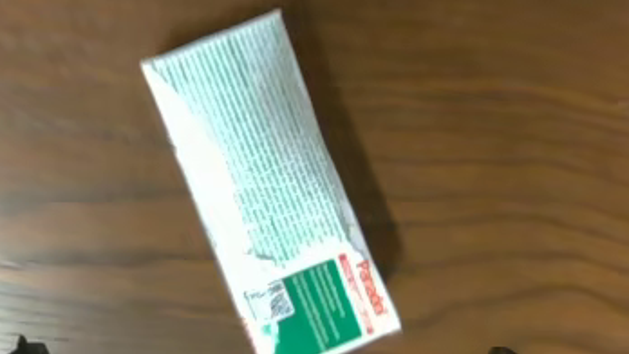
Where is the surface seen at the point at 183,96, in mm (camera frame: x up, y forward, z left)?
(26, 189, 43)

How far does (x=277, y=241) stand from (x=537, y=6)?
0.143m

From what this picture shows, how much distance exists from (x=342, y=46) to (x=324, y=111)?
0.026 meters

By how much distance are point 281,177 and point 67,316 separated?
99 millimetres

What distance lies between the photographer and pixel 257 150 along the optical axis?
195 mm

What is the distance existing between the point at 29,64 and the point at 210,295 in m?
0.109

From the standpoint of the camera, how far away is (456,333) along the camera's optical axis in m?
0.252

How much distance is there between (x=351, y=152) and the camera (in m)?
0.232

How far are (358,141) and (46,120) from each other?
0.117 metres

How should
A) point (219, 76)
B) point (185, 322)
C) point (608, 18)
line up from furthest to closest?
point (608, 18), point (185, 322), point (219, 76)

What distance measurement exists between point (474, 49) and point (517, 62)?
2.0cm

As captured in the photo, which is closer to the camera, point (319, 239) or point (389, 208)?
point (319, 239)

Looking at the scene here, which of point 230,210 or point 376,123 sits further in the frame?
point 376,123

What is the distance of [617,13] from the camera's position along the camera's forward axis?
0.251m

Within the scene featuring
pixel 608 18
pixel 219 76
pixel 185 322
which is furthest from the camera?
pixel 608 18

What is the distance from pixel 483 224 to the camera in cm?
24.9

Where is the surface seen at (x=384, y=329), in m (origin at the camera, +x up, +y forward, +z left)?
(-0.055, 0.215, -0.025)

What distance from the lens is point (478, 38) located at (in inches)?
9.39

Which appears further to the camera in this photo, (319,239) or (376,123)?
(376,123)

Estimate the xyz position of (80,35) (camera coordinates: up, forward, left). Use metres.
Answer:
(0.051, 0.204, 0.084)

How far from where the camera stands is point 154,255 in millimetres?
219

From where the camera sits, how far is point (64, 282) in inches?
8.36

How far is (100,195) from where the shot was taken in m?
0.212
